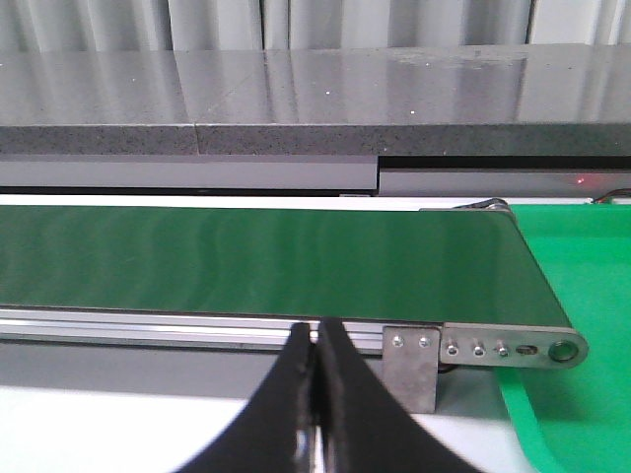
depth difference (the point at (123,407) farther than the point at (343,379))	24 centimeters
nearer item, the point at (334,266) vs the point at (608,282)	the point at (334,266)
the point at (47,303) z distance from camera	32 centimeters
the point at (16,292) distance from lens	33 centimeters
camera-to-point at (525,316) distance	29 centimeters
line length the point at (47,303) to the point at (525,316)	30 centimeters
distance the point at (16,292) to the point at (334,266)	22 centimeters
